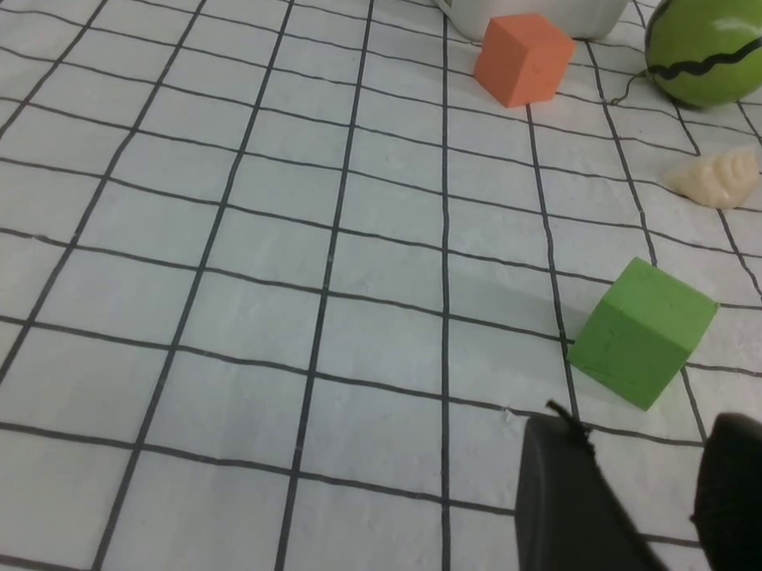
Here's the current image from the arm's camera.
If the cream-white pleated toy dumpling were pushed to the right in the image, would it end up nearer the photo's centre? no
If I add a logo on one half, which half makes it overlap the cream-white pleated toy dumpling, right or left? right
